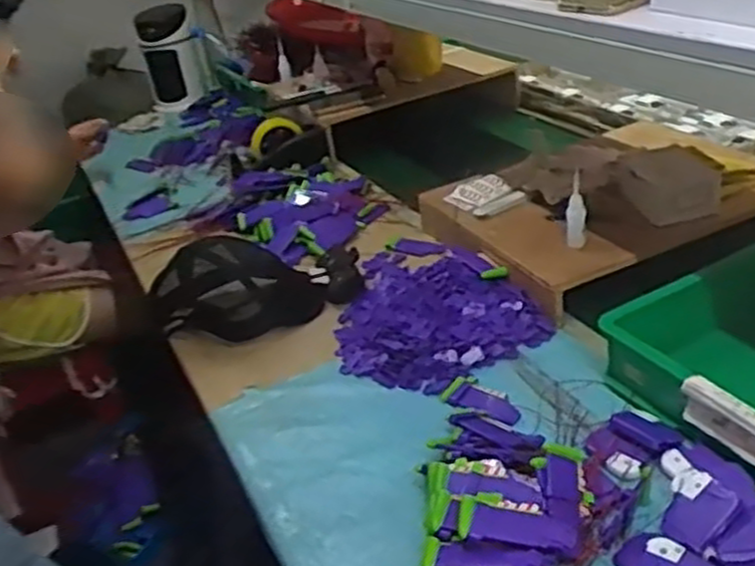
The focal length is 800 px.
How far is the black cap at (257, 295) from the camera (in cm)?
114.5
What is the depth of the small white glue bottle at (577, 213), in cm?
99.8
